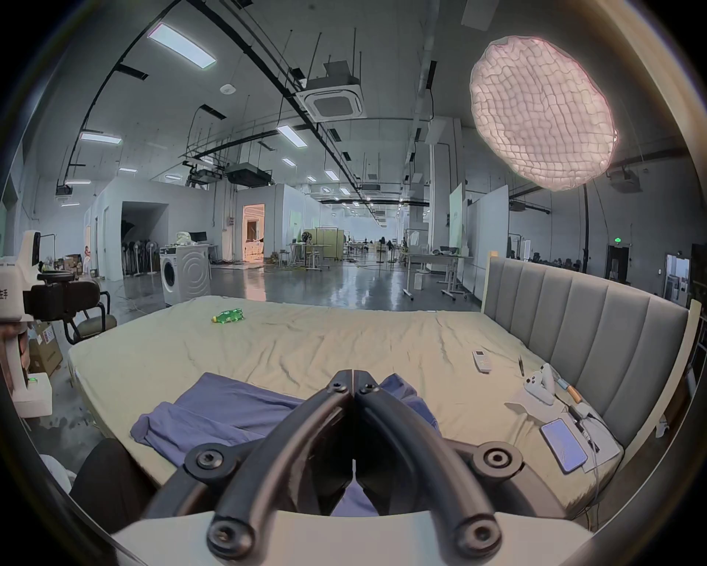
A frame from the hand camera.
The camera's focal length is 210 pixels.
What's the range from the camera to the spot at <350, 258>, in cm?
750.3cm.

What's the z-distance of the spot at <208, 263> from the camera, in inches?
101.8in.

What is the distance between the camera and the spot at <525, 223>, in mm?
6620mm.

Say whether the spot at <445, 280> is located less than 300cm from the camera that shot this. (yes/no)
No.

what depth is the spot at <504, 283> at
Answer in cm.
89.9cm.

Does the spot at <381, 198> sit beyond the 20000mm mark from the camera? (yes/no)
No.

